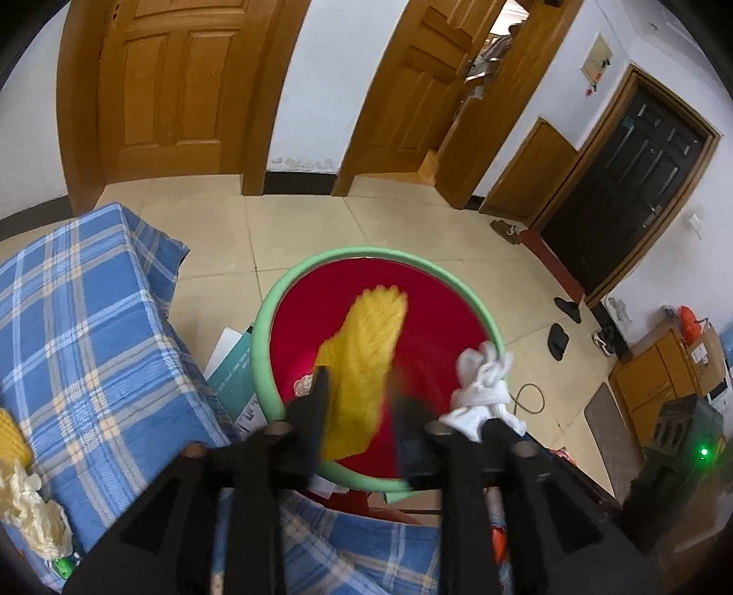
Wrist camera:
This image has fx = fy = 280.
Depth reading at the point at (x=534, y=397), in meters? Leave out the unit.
0.97
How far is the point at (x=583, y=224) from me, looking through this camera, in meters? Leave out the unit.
1.79
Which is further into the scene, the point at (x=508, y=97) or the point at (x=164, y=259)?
point at (x=508, y=97)
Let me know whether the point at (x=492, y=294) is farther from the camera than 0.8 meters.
Yep
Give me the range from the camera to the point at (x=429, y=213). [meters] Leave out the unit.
1.58
